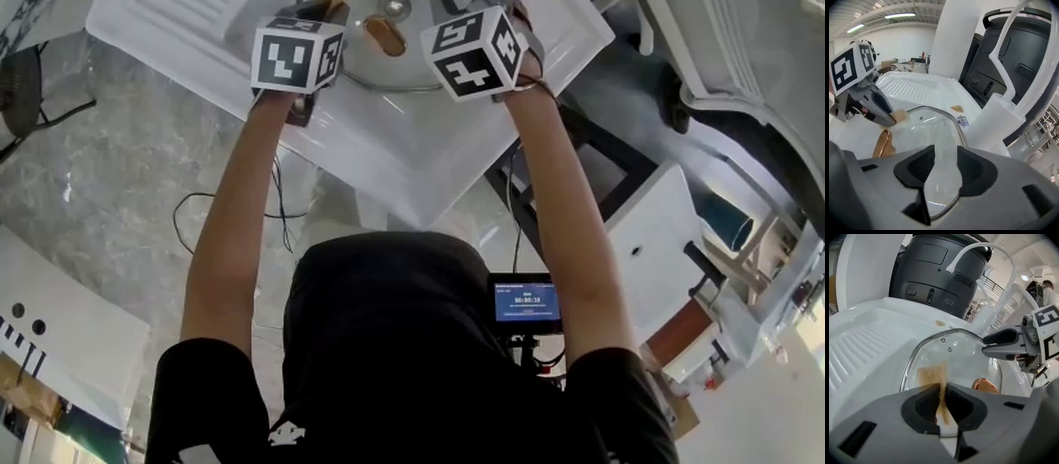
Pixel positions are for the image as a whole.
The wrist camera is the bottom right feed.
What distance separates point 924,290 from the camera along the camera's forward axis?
12.14 inches

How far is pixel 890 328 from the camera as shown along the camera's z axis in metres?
0.185

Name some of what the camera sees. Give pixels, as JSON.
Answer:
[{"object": "glass pot lid", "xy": [963, 357]}, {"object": "ribbed drainboard", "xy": [846, 355]}]

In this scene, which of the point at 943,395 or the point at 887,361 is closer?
the point at 943,395

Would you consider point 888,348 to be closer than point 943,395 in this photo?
No

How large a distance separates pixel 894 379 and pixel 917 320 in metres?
0.178

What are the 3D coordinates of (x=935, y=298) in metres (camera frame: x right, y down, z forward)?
(-0.048, -0.301, 0.347)

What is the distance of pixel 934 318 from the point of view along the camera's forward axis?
0.245 metres

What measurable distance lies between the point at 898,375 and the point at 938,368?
8.5 cm

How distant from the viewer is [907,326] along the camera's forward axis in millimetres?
201

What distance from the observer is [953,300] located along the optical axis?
0.367m

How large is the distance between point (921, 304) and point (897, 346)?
8.10 inches

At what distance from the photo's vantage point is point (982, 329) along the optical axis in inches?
7.64

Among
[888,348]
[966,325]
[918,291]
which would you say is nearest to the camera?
[888,348]

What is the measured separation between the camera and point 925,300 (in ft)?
1.131

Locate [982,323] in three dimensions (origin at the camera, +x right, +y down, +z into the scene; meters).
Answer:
(0.117, -0.077, 0.183)

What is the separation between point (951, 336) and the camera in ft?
0.673

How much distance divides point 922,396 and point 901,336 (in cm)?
18.6
